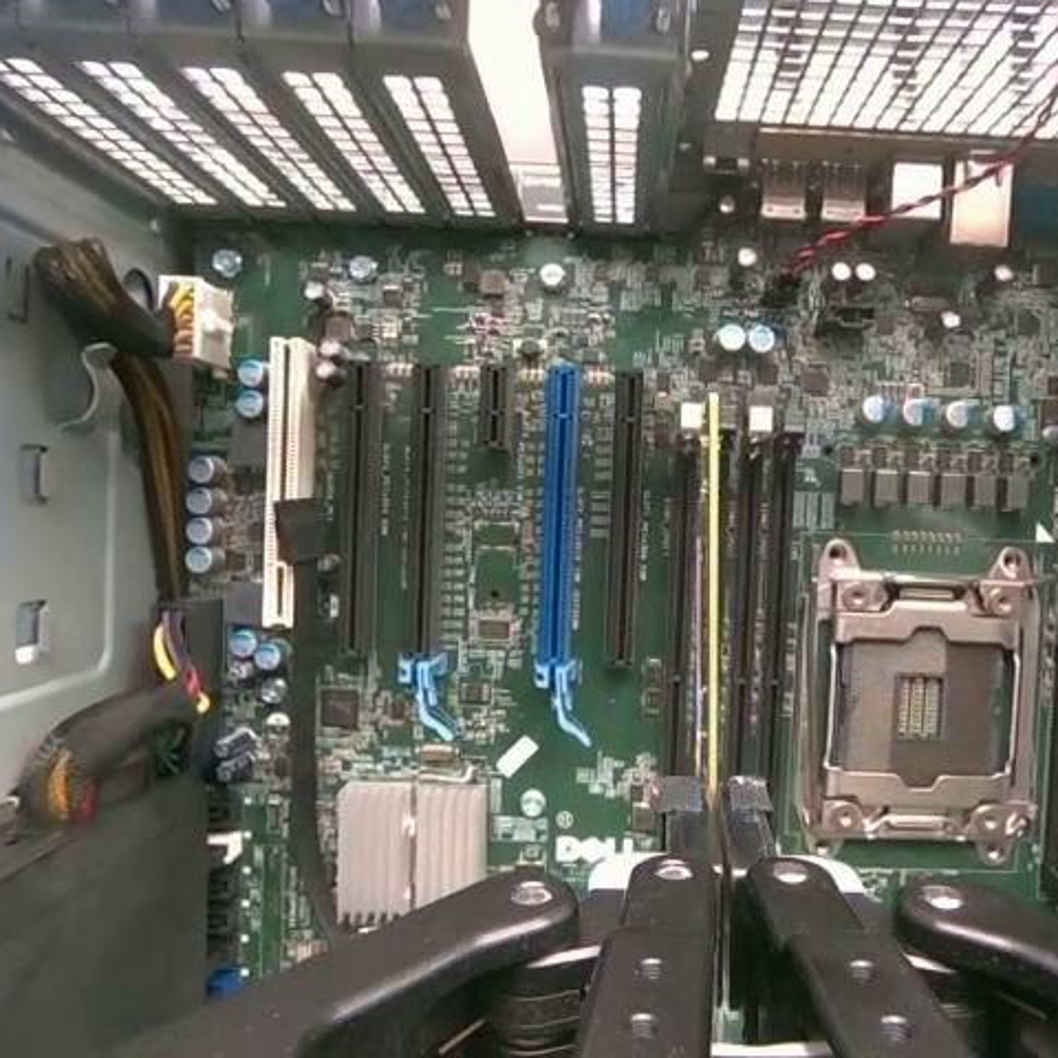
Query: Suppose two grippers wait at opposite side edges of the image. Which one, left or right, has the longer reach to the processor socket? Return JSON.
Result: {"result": "left"}
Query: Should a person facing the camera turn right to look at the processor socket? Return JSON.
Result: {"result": "no"}
